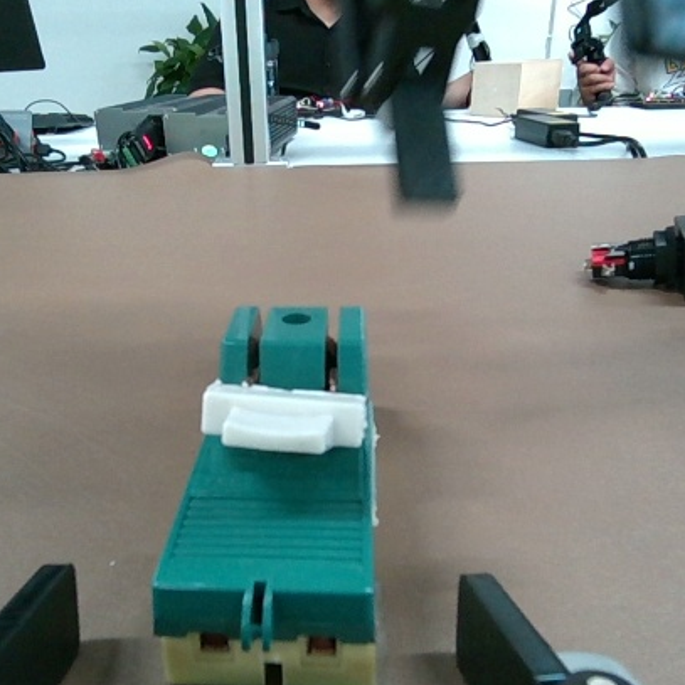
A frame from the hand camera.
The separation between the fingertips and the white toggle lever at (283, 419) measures 5 cm.
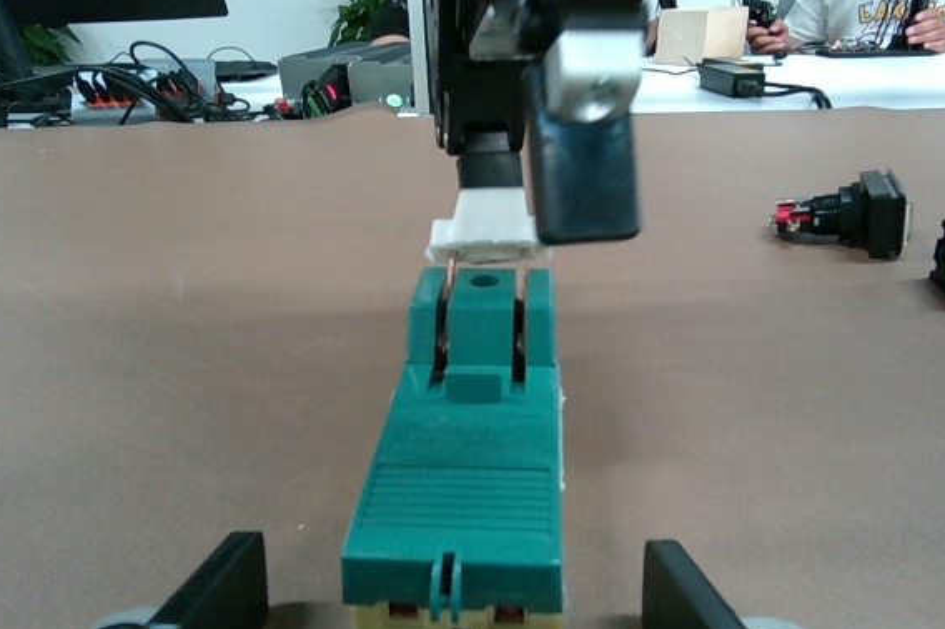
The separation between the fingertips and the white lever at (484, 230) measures 10 cm.
